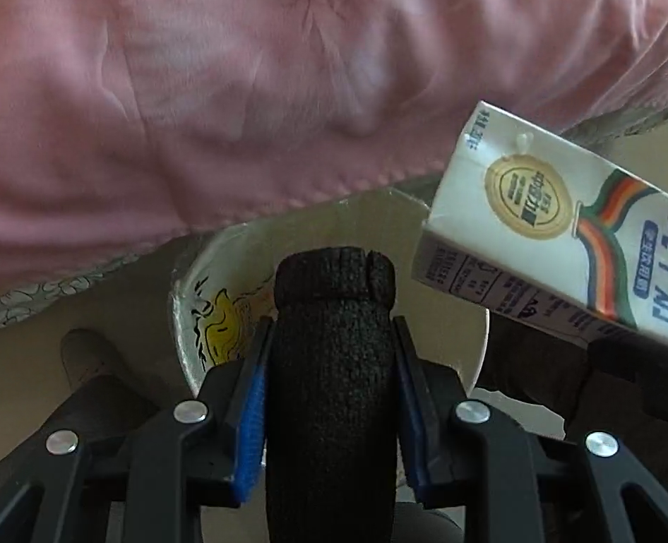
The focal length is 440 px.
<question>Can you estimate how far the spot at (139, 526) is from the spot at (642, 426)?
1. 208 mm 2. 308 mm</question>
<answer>2.</answer>
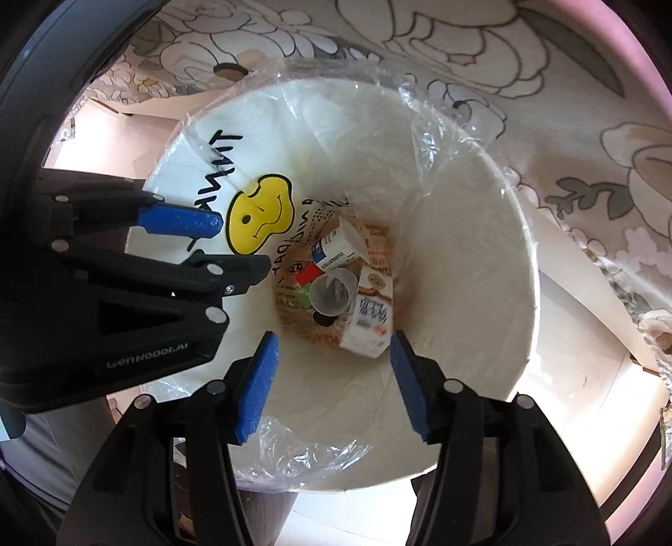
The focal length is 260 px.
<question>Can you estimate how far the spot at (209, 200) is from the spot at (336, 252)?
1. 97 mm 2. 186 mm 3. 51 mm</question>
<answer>2.</answer>
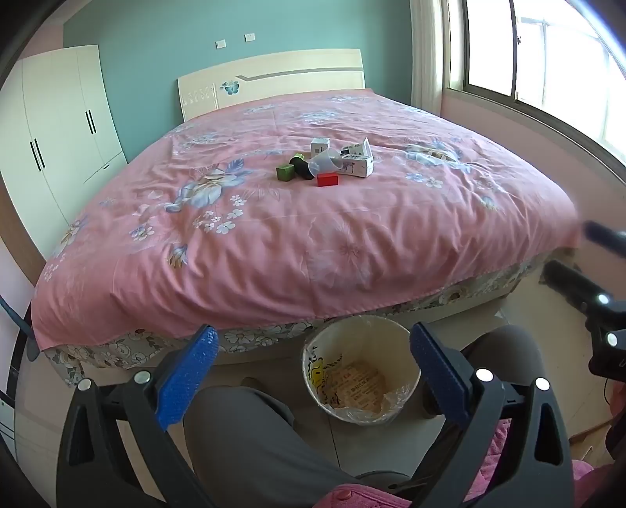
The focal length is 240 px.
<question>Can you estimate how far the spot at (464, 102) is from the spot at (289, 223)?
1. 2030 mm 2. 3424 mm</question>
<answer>1.</answer>
